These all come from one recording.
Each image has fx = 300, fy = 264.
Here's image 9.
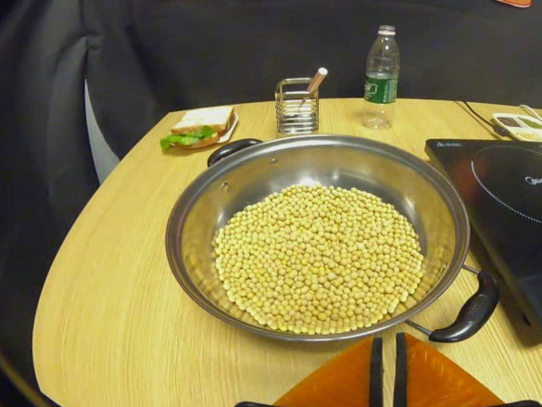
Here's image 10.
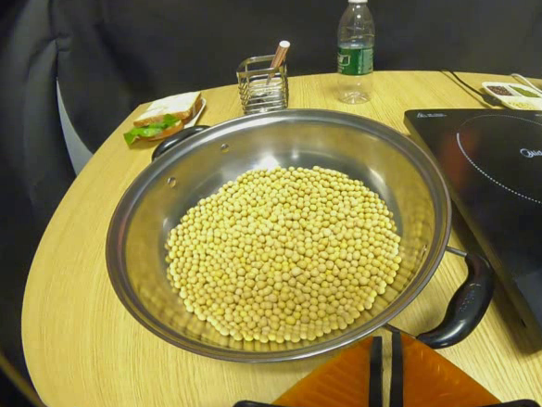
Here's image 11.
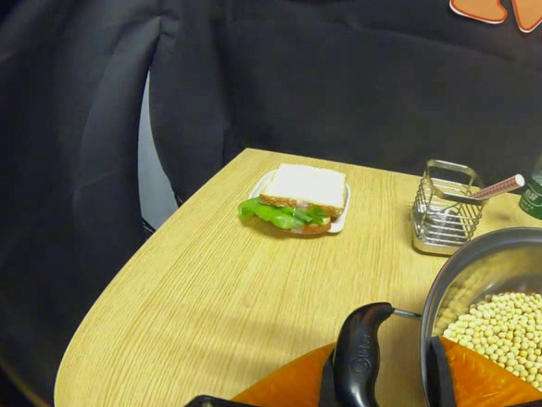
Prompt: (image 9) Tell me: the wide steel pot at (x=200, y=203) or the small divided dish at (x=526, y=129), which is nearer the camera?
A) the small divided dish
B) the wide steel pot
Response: B

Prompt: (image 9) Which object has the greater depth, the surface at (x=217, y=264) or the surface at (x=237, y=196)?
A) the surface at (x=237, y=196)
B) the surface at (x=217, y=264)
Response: A

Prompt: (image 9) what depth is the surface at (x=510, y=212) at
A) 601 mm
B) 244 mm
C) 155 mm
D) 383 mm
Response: B

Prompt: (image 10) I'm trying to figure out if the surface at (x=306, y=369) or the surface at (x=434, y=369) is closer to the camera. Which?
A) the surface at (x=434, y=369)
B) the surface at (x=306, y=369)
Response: A

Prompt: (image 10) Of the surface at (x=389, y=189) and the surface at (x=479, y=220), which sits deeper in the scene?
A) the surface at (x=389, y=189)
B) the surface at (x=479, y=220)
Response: A

